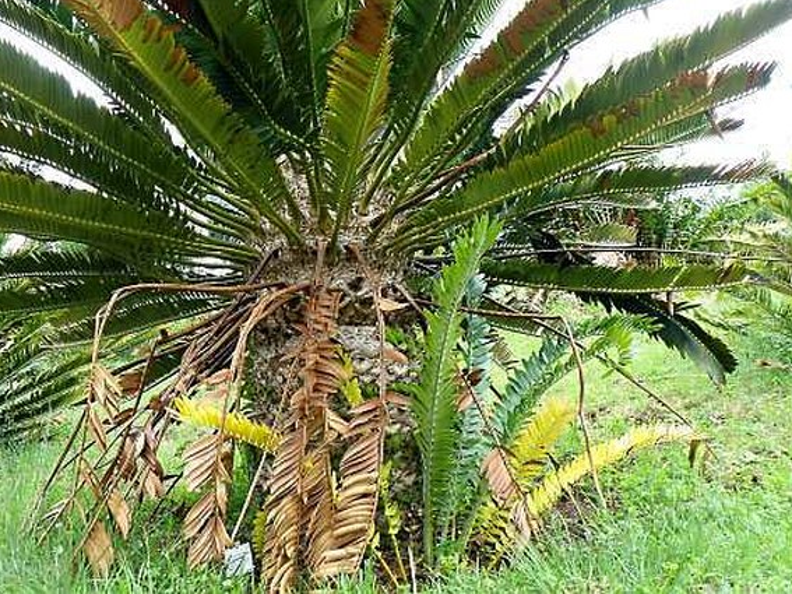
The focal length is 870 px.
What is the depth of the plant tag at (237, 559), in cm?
255.7
